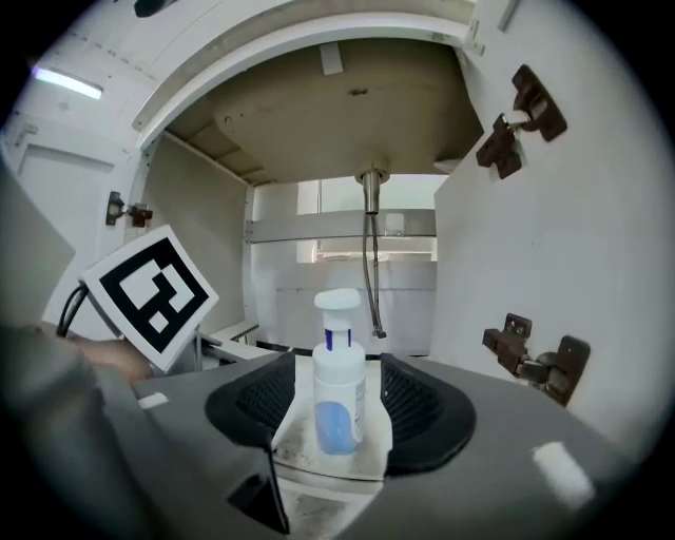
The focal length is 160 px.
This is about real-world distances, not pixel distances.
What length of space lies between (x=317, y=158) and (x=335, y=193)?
43.3 centimetres

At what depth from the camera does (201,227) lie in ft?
1.159

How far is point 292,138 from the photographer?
22.7 cm

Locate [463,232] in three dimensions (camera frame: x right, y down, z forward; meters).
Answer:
(0.172, -0.056, 0.182)

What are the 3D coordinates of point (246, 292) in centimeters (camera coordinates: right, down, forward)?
(-34.0, 7.2, 54.3)

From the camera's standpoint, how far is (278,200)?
1.765 feet

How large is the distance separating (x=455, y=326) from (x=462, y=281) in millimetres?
69

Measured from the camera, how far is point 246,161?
1.280 feet

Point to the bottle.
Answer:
(338,389)

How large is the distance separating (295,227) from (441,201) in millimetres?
421

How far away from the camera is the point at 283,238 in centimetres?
52.2

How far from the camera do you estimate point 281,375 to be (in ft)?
0.289

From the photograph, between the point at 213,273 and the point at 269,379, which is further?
the point at 213,273

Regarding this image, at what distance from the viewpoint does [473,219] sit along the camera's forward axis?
158 millimetres

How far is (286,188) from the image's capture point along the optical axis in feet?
1.756

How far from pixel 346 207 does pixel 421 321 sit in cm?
55.8

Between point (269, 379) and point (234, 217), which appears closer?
point (269, 379)

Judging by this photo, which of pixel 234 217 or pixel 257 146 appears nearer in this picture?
pixel 257 146
